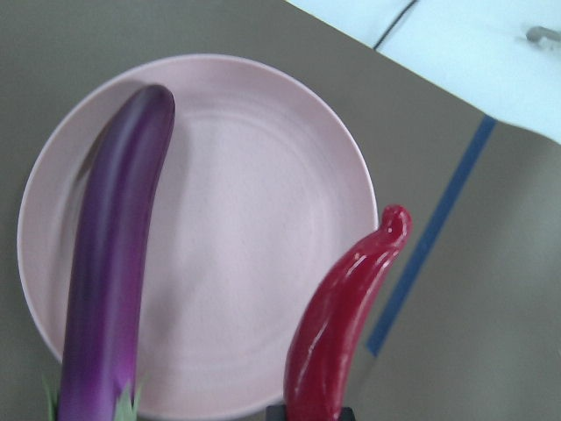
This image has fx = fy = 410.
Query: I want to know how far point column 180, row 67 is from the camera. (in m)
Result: About 0.291 m.
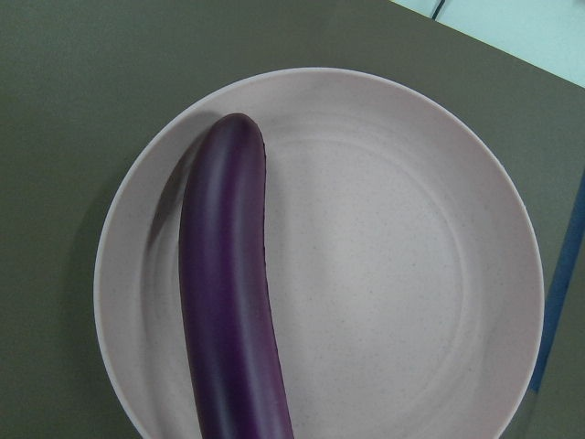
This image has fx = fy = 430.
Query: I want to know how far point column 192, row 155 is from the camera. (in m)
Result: About 0.234 m.
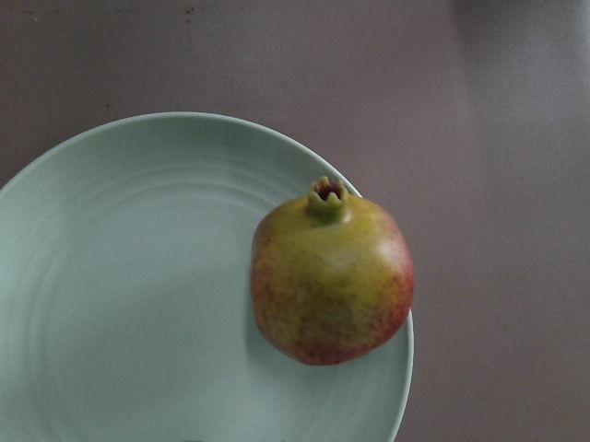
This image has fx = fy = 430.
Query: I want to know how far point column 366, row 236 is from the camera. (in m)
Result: About 0.178 m.
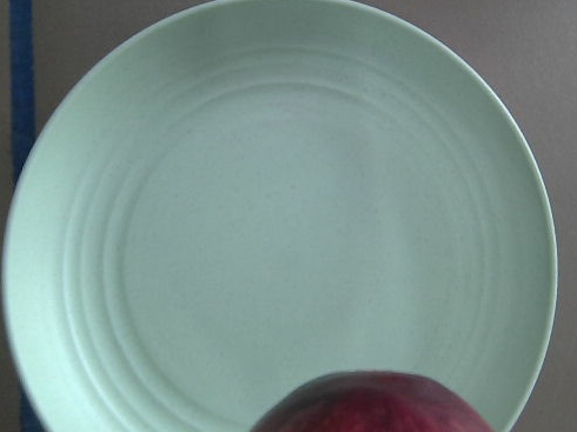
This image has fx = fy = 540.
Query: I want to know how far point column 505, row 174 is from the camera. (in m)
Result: About 0.246 m.
